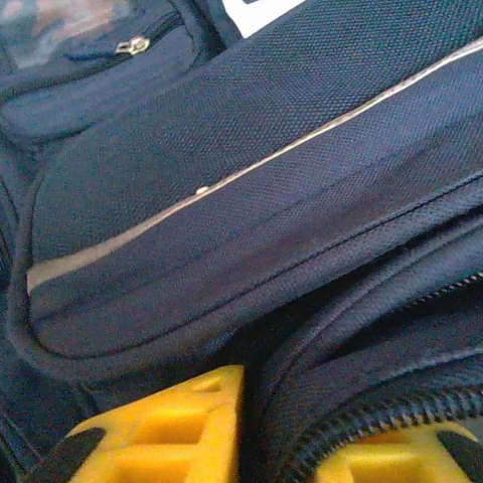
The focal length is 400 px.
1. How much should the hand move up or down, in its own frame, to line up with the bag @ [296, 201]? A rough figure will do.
up 4 cm
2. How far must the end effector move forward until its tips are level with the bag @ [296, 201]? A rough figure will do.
2 cm
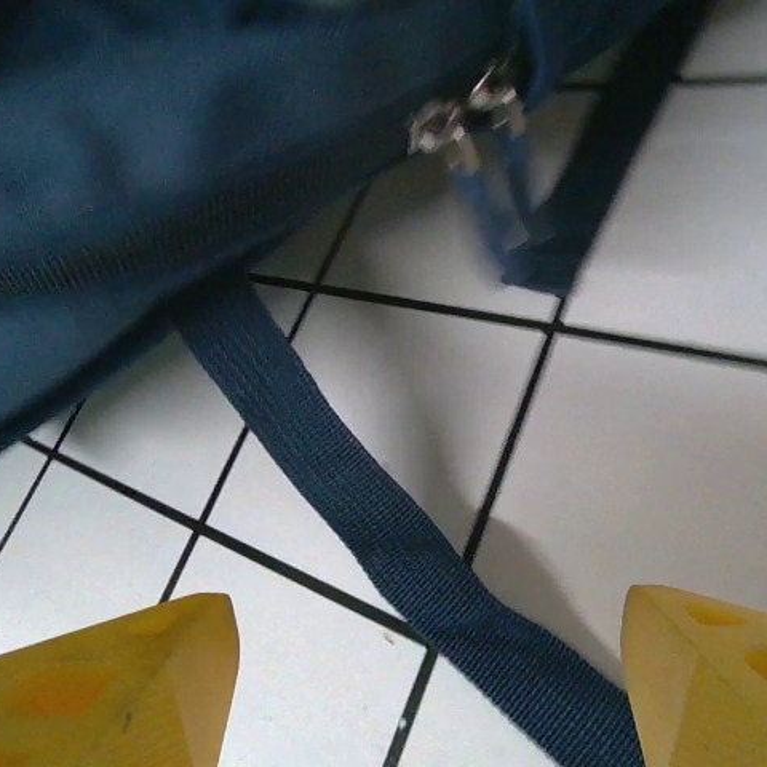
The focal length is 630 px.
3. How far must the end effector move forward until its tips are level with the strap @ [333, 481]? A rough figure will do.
8 cm
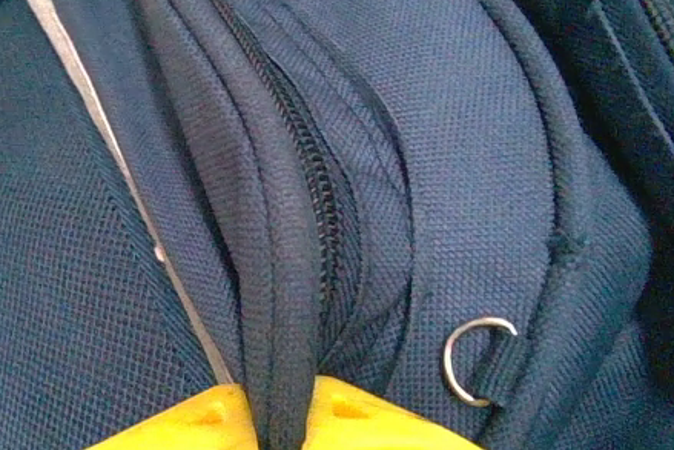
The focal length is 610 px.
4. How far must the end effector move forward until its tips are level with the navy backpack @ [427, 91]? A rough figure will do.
5 cm
